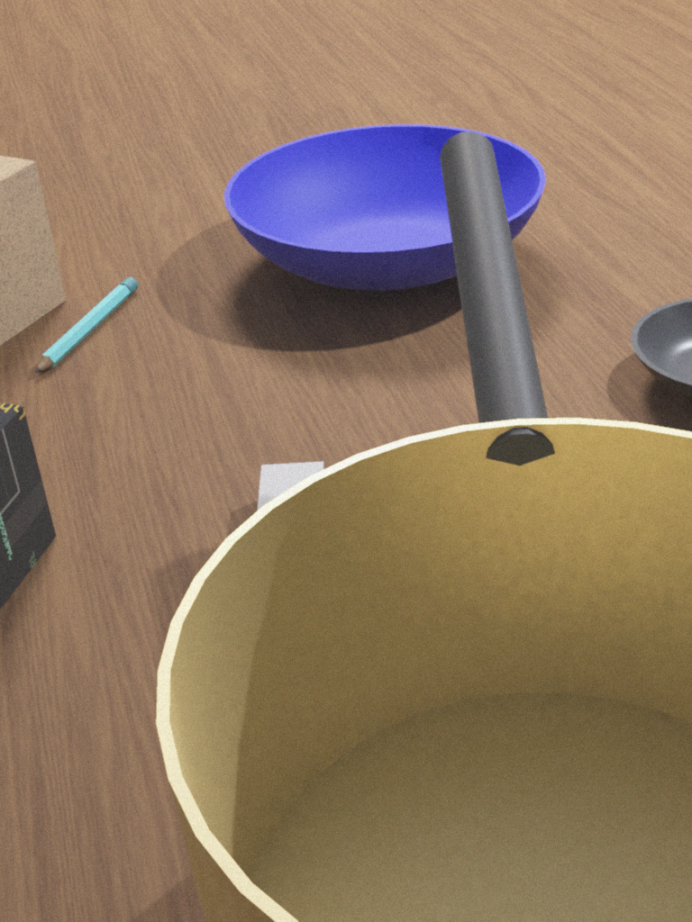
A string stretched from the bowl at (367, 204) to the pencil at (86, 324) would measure 20.3 cm.
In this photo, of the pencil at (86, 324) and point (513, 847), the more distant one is the pencil at (86, 324).
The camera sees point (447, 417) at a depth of 59.8 cm.
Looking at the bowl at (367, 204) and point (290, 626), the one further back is the bowl at (367, 204).
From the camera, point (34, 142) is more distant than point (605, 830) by 55.2 cm.
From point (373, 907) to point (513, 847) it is 4.8 cm.
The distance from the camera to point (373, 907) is 37.5 cm.
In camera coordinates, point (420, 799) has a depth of 40.7 cm.
